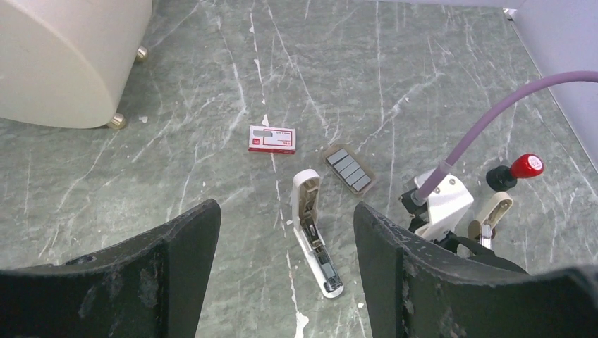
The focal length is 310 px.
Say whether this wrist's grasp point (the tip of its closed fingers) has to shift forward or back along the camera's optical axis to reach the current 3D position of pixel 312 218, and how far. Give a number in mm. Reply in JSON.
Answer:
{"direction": "forward", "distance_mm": 234}

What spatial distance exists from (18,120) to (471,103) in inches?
28.32

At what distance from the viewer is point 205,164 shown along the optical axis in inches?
17.03

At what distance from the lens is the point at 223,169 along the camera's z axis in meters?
0.43

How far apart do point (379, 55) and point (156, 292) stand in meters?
0.59

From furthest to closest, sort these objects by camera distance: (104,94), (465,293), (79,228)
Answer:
(79,228) > (104,94) > (465,293)

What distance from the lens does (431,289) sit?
0.06 m

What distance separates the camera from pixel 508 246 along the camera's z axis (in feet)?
1.53

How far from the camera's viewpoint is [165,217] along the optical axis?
0.39 metres

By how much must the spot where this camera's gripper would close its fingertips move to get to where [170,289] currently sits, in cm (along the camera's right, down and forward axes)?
(-3.2, 1.8, -5.9)

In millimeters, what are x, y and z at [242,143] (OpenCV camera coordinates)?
(-84, -41, 456)

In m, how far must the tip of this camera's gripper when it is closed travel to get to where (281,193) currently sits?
0.29

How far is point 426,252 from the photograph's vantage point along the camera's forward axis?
85mm

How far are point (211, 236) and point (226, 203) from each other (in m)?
0.29

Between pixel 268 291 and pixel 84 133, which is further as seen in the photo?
pixel 84 133

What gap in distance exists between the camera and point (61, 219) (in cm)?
37.1

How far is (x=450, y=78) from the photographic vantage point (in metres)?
0.59

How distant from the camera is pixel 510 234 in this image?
476mm

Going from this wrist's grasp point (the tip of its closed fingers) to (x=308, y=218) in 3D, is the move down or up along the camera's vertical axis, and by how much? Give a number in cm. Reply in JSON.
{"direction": "down", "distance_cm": 4.2}

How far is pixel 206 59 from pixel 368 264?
1.582 ft

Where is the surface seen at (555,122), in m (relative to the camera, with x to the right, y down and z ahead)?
(0.509, -0.095, 0.596)

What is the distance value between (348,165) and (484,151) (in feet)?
0.87

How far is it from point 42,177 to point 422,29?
0.71 metres

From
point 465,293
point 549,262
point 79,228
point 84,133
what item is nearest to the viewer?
point 465,293

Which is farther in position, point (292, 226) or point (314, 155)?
point (314, 155)

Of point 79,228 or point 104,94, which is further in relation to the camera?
point 79,228

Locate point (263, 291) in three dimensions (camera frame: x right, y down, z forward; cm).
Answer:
(-4.4, 15.1, 38.0)
